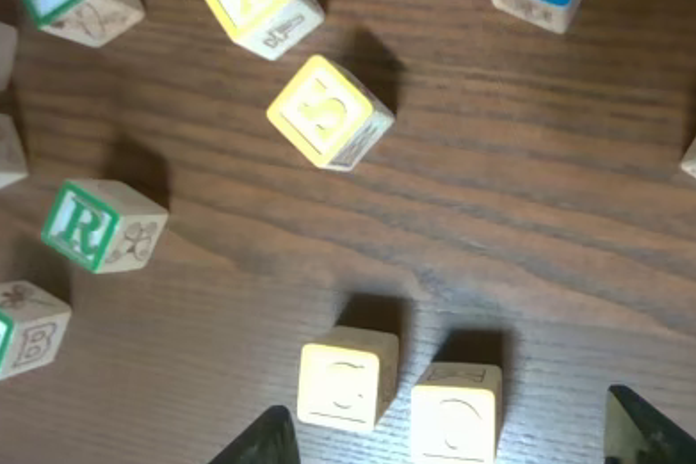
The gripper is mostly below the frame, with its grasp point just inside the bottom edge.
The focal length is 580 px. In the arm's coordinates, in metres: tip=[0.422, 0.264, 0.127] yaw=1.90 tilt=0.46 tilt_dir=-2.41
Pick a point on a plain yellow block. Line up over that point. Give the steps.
Plain yellow block: at (346, 383)
Going straight down, the gripper lands at: (502, 322)
Offset right in the picture ≈ -0.053 m
Offset up in the picture ≈ -0.020 m
Picture right, in the arm's axes = (cos(yaw), sin(yaw)) = (cos(1.90), sin(1.90)) = (-0.323, 0.946)
Picture up, in the arm's axes = (-sin(yaw), cos(yaw)) = (-0.946, -0.323)
Move = offset right × picture right + offset up × picture up = -0.053 × (-0.323, 0.946) + (-0.020) × (-0.946, -0.323) = (0.036, -0.044) m
New position = tip + move = (0.422, 0.264) + (0.036, -0.044) = (0.458, 0.220) m
Length of the move = √(0.036² + (-0.044)²) = 0.057 m
Lined up before the move (within 0.02 m)? 0.057 ≥ 0.02, so no
